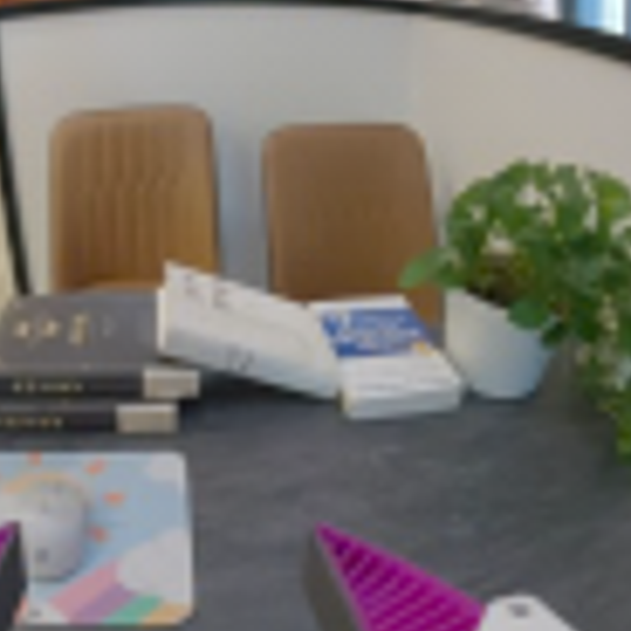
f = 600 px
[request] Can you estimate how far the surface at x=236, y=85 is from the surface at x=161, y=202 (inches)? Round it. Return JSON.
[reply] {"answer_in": 15}
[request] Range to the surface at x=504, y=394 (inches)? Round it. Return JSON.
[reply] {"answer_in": 28}
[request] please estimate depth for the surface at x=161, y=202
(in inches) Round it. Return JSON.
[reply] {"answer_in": 56}
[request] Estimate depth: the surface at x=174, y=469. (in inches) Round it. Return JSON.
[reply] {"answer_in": 22}
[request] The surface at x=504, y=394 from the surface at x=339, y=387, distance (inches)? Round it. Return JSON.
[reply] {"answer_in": 8}
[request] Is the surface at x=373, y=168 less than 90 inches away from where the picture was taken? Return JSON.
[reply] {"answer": true}
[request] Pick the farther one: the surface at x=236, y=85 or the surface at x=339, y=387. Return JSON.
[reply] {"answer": "surface at x=236, y=85"}
